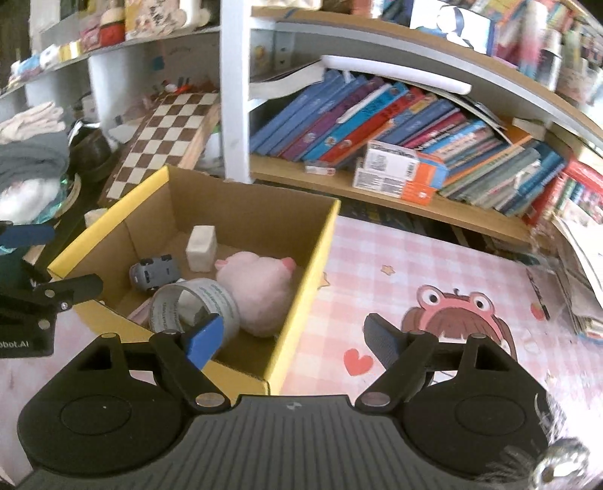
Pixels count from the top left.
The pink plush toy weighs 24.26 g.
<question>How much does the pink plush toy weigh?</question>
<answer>The pink plush toy weighs 24.26 g.</answer>
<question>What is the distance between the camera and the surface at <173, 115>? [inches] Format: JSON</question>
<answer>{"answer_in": 18}</answer>
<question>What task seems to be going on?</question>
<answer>A gripper seems to be placing items into a box or taking them out of it.</answer>
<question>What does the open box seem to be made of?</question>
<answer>Cardboard</answer>
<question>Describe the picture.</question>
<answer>A black gripper with blue tips is over a desk with a pink checked cover, near an open yellow-edged box holding a pink plush toy, a roll of tape and other small items, with shelves of books behind.</answer>
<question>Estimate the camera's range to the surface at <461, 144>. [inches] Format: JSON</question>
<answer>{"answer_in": 16}</answer>
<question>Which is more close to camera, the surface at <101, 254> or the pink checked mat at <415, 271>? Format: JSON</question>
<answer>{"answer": "surface at <101, 254>"}</answer>
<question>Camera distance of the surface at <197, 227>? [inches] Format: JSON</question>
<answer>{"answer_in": 15}</answer>
